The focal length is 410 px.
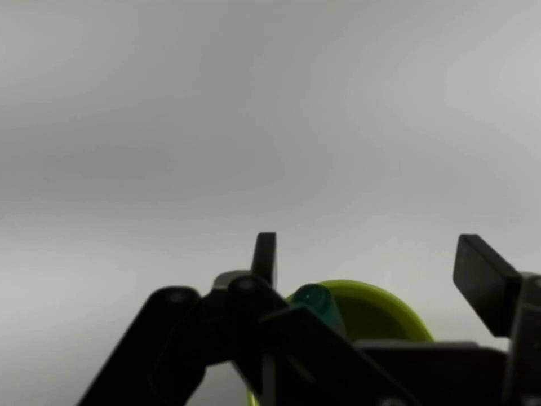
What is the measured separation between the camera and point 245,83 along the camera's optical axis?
342 mm

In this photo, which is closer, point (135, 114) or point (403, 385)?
point (403, 385)

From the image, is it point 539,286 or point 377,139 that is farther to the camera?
point 377,139

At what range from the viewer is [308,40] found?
0.346 m

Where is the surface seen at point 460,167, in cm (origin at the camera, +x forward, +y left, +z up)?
(29.5, -13.9, 2.6)

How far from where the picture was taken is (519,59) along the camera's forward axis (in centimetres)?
31.5

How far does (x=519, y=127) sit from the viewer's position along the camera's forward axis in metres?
0.298

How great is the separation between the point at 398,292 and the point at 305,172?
10.9 cm

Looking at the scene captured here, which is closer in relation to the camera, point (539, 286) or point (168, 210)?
point (539, 286)

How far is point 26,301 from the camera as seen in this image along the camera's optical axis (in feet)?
1.020

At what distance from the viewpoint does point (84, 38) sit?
0.379 metres

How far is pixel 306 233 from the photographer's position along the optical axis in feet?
0.972

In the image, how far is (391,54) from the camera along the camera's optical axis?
33.2 cm

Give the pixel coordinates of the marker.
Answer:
(316, 303)

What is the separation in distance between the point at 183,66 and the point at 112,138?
0.277 feet

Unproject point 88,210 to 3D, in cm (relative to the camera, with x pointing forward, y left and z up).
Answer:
(32.6, 13.9, -0.6)

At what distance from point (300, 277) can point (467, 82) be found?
7.85 inches

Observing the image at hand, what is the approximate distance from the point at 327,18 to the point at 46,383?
35.0 centimetres
